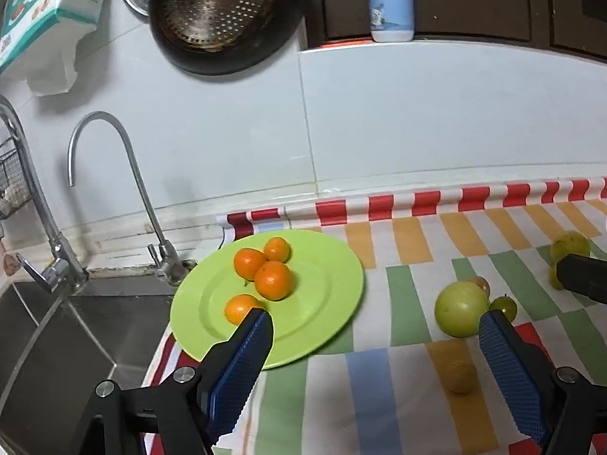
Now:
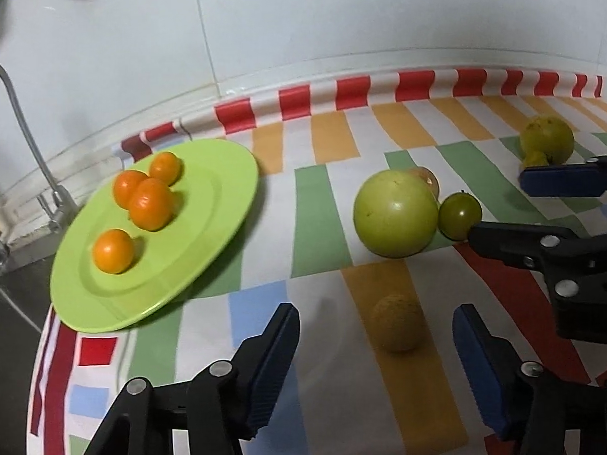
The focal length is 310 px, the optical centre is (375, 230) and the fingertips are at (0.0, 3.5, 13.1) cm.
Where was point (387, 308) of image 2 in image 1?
[453, 368]
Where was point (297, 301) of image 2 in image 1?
[396, 361]
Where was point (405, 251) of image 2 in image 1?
[466, 334]
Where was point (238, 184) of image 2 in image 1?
[346, 276]
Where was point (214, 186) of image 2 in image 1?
[324, 273]
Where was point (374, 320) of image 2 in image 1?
[446, 374]
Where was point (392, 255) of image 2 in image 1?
[458, 336]
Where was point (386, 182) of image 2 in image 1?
[459, 290]
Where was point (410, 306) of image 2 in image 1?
[468, 367]
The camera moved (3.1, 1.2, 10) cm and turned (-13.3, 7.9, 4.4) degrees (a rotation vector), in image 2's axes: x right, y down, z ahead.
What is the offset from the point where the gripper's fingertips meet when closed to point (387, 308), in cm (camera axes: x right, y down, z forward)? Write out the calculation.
In image 1: (453, 368)
Lens distortion: too large to triangulate
Depth ≈ 13.5 cm
Right of the camera = (x - centre x) × depth / focal length = (387 - 375) × 13.5 / 310 = 0.5 cm
Down from the camera = (y - centre y) × depth / focal length = (308 - 230) × 13.5 / 310 = 3.4 cm
From the fingertips = (right, down, depth) - fingertips = (0.5, 3.4, 13.5) - (0.0, 3.5, 13.1) = (0.5, -0.1, 0.4) cm
Between the fingers? yes
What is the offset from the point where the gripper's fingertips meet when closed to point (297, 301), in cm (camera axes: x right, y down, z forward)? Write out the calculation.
In image 1: (396, 361)
Lens distortion: too large to triangulate
Depth ≈ 16.2 cm
Right of the camera ≈ -4.2 cm
Down from the camera ≈ 3.9 cm
From the fingertips = (right, down, depth) - fingertips = (-4.2, 3.9, 16.2) - (0.0, 3.5, 13.1) = (-4.2, 0.4, 3.1) cm
Between the fingers? no
